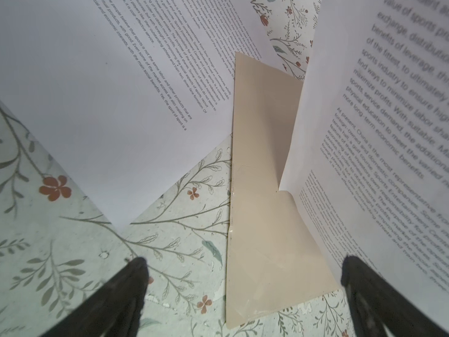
Input: depth from camera for the sheet near (421,178)
(in cm) Just the number.
Output: 13
Input: If I want the fingers aimed exactly at the sheet near (421,178), how do I shift them without going forward? (in cm) Just the number. Positive means right and down.
Output: [11, -2]
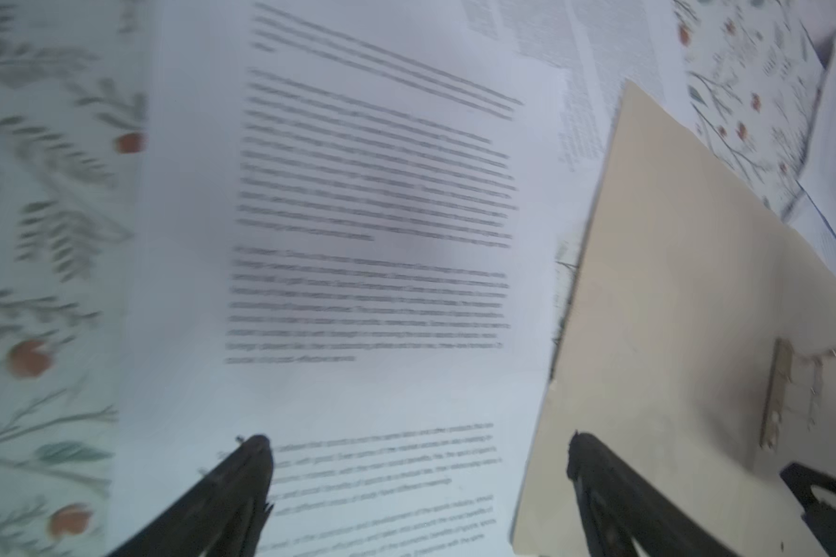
Input: depth from camera for the sheet near (339,318)
(in cm) Just the number.
Output: 15
Input: If I want the fingers aimed exactly at the sheet near (339,318), how do I shift them without going forward? (in cm) Just the number. Use signs: + is right and down.
Output: [-4, 0]
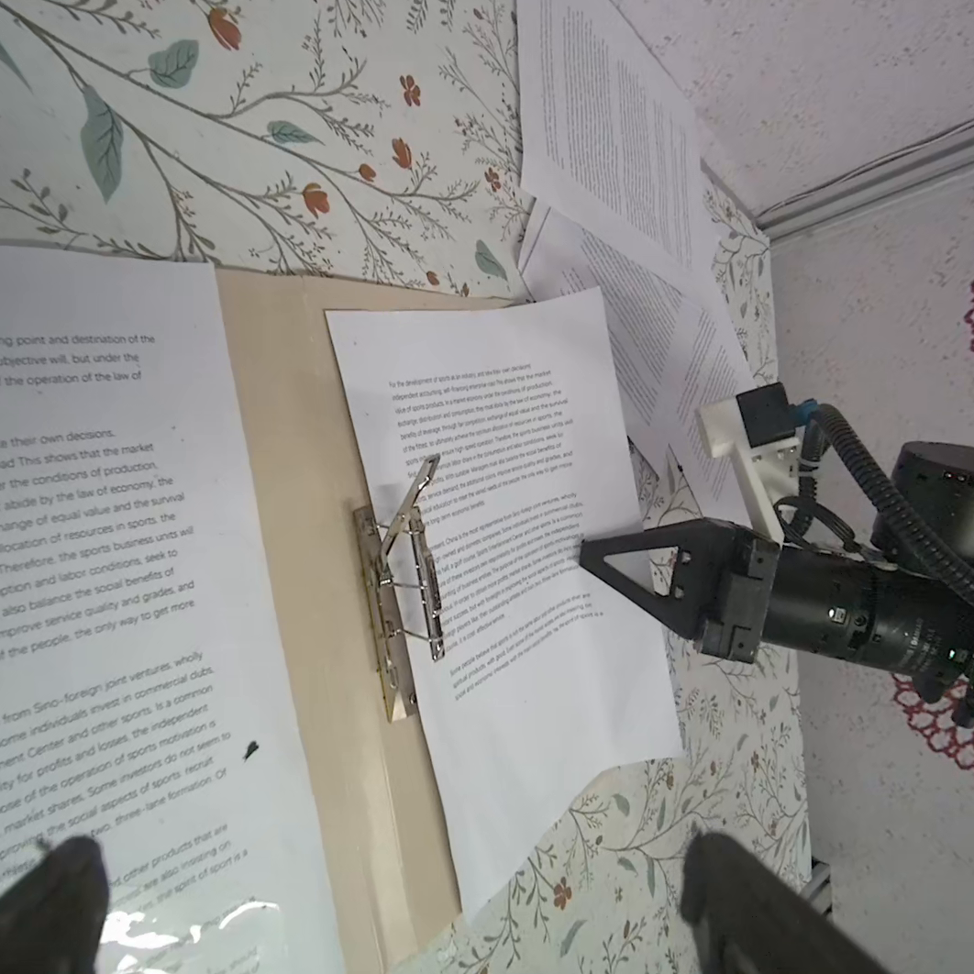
Input: depth from camera for the sheet near (546,697)
(in cm) Just the number.
Output: 38
